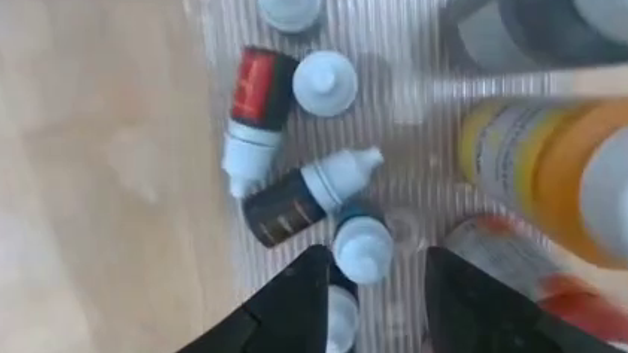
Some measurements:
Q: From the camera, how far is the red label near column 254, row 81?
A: approx. 148 millimeters
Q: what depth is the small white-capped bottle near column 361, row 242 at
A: approx. 137 millimeters
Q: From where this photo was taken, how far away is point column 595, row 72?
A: approx. 164 millimeters
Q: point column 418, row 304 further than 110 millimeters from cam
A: yes
